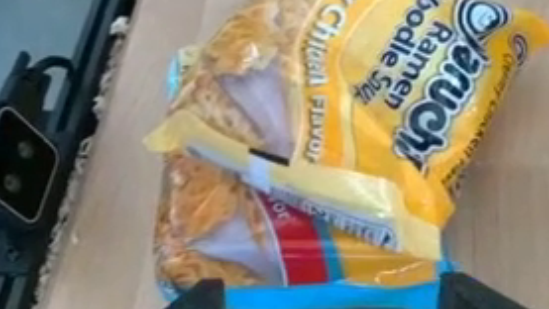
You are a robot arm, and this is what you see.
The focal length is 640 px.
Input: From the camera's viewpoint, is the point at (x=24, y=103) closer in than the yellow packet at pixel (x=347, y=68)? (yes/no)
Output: no
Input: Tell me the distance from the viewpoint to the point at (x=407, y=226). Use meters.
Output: I'd say 0.212 meters.
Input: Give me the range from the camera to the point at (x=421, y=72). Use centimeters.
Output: Looks like 23.4 centimeters.
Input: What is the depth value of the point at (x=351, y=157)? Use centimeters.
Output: The point at (x=351, y=157) sits about 21.6 centimeters away.
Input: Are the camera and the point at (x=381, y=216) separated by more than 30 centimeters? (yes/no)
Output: no
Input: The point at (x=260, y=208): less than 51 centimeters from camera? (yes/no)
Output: yes
